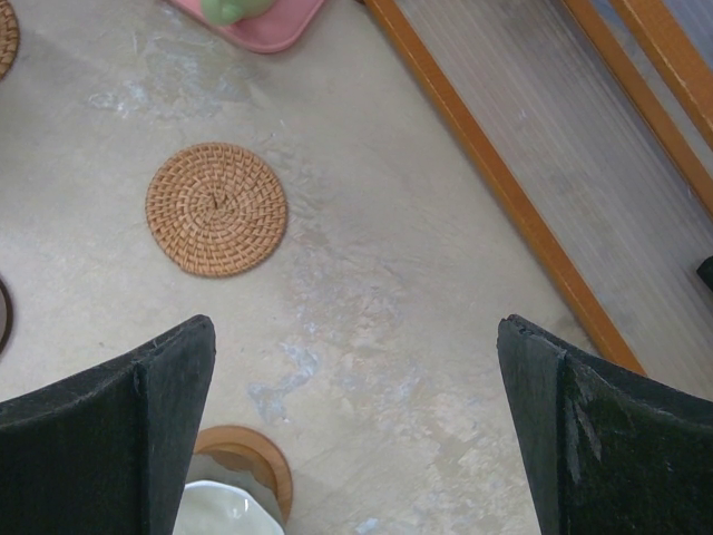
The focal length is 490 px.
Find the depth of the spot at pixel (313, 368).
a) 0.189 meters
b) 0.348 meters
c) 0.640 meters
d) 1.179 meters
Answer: b
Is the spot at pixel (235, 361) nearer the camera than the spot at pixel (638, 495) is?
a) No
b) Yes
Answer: a
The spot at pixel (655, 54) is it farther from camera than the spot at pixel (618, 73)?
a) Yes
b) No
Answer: b
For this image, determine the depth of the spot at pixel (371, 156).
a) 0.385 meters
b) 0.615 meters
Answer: a
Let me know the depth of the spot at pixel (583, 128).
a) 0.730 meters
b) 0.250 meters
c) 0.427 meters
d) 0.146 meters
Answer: c
